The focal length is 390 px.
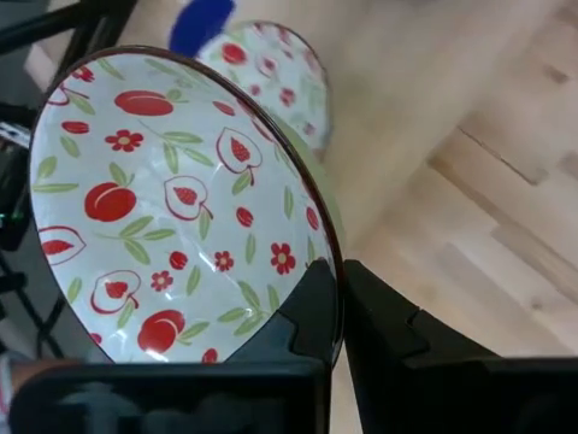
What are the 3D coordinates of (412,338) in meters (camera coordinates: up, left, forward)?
(-0.020, -0.021, 0.065)

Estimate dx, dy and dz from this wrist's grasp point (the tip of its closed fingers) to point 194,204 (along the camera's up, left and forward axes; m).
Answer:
(0.024, 0.053, 0.048)

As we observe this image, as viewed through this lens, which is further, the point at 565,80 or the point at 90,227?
the point at 565,80

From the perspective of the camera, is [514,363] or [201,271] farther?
[201,271]

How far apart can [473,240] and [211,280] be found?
0.303m

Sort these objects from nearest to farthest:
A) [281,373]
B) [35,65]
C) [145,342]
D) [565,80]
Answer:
[281,373], [145,342], [565,80], [35,65]

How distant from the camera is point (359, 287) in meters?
0.088

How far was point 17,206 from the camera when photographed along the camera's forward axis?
2.689 ft

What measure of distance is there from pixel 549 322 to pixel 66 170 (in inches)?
15.42

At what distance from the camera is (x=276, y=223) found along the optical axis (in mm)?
140

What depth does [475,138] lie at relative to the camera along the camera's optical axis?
0.372 metres

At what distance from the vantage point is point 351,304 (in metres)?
0.088

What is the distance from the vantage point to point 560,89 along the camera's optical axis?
1.093 feet

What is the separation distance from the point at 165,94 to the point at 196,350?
93 millimetres

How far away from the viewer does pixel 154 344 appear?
154mm

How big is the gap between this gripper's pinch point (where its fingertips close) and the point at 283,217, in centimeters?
3.9

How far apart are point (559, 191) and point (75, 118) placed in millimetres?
372

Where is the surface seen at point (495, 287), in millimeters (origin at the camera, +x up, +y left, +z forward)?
(-68, -199, 365)

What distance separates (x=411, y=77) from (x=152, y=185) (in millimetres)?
188

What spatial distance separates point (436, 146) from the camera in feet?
0.830

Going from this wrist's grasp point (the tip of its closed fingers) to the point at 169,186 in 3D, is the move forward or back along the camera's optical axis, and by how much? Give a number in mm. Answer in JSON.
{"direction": "forward", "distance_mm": 48}

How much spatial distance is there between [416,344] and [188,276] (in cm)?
11.5

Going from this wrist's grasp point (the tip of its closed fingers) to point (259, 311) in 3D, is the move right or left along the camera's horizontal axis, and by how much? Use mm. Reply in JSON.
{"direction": "left", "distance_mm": 27}

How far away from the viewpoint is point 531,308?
0.351 m

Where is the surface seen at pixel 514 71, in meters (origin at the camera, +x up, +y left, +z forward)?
(0.135, -0.210, 0.352)

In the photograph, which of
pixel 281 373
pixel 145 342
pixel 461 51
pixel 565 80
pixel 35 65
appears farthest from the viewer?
pixel 35 65

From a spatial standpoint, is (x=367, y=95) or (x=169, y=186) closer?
(x=169, y=186)
